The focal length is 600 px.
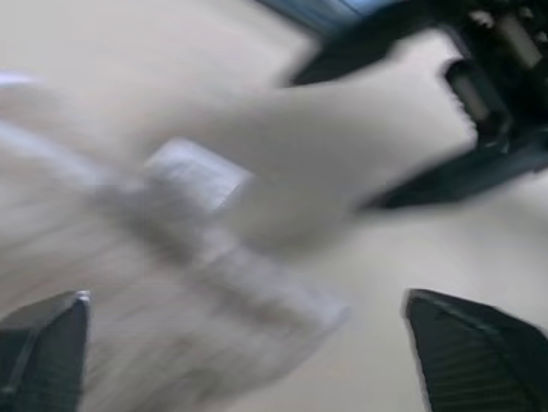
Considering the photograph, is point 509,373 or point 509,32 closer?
point 509,373

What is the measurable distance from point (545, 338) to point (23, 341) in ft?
0.22

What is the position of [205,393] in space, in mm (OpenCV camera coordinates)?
(-21, 57, 177)

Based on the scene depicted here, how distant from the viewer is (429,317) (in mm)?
100

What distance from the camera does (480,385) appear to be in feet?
0.26

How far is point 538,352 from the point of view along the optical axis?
0.08 m

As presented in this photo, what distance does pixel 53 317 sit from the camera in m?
0.08

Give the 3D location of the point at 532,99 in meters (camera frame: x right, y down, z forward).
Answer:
(0.091, -0.037, 0.229)

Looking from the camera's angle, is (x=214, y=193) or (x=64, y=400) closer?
(x=64, y=400)

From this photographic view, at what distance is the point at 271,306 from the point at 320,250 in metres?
0.04

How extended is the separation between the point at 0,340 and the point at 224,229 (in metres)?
0.16

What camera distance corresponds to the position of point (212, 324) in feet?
0.64

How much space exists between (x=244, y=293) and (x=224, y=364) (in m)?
0.03

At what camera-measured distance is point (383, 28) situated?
233 mm

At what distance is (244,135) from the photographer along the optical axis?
0.28 metres

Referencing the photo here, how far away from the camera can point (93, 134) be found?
0.774 feet

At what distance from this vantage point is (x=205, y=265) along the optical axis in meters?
0.21

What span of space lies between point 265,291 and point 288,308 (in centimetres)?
1.0

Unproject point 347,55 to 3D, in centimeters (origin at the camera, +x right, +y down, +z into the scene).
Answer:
(2.7, -5.6, 23.4)
